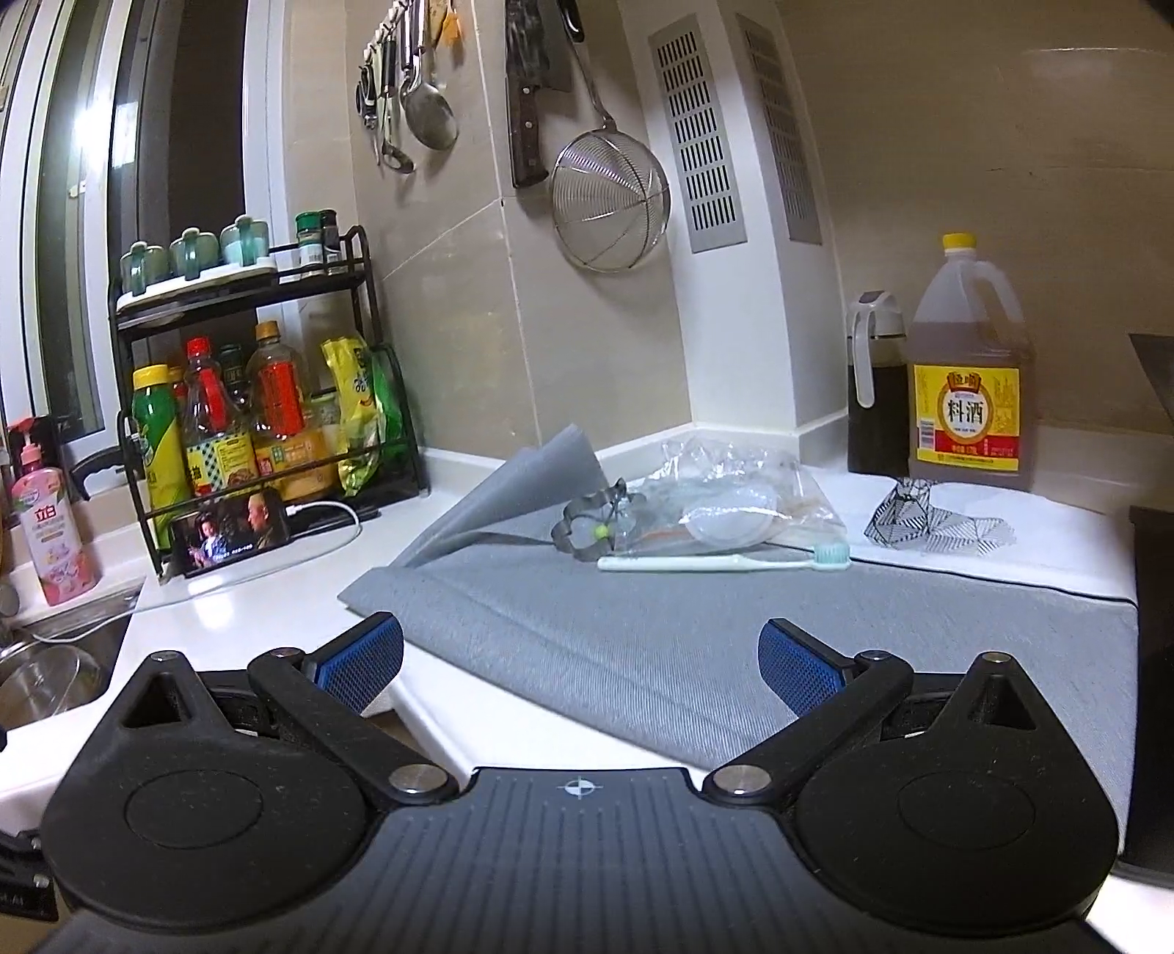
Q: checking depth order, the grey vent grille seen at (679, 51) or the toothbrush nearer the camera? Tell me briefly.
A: The toothbrush.
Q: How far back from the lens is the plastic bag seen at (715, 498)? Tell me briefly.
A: Looks like 417 millimetres.
